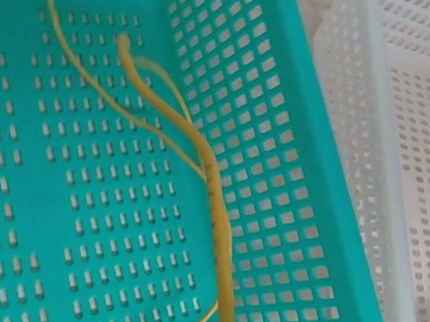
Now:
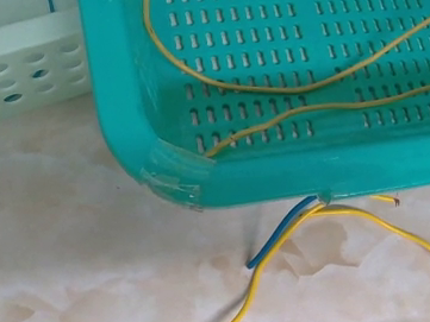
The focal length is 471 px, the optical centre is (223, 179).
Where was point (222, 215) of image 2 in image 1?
out of view
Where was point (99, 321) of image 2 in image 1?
out of view
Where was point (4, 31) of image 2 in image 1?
out of view
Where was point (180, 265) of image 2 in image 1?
out of view
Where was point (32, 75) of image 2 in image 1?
out of view
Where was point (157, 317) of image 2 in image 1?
out of view
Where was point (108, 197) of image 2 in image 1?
out of view
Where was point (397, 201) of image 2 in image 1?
out of view
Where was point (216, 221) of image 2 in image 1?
out of view
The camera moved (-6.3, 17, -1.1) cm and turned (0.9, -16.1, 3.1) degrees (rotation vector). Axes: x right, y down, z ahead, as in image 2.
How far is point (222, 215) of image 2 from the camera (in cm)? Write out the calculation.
In image 1: out of view, so can't triangulate
Depth by eye: about 24.3 cm
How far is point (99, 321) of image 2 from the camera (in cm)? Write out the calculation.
In image 1: out of view, so can't triangulate
Depth by eye: about 21.7 cm
